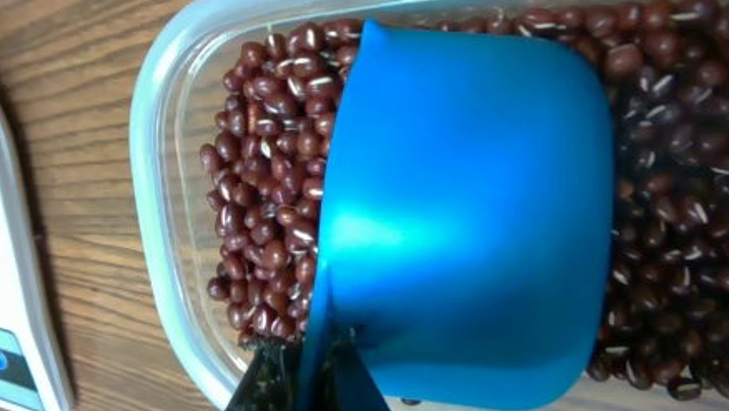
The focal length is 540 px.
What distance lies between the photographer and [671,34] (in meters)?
0.11

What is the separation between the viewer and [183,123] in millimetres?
130

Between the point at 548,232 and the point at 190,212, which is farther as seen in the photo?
the point at 190,212

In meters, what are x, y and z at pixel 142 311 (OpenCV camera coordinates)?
(-0.106, 0.051, 0.254)

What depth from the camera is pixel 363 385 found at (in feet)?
0.25

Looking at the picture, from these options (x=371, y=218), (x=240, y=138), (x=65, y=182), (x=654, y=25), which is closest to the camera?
(x=371, y=218)

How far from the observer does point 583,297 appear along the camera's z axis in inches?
3.93

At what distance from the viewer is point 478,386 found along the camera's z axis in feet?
0.34

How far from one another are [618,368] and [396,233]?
75 mm

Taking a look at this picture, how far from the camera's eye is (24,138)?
252 mm

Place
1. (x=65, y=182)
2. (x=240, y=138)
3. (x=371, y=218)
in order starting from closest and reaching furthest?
(x=371, y=218) < (x=240, y=138) < (x=65, y=182)

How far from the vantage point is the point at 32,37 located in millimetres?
230

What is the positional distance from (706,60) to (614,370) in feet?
0.24

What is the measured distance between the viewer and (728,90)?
113mm

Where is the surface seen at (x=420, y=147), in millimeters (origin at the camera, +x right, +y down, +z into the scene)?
(9, -10, 94)

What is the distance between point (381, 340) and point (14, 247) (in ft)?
0.75

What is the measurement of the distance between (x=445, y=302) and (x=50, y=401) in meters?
0.28

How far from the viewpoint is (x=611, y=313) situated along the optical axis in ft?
0.42

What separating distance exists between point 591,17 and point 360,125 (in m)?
0.06

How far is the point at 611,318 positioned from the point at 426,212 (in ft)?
0.21

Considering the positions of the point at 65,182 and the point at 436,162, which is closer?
the point at 436,162

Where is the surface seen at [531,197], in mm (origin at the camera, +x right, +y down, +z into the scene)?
(28, -2, 94)

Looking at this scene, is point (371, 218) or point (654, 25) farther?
point (654, 25)
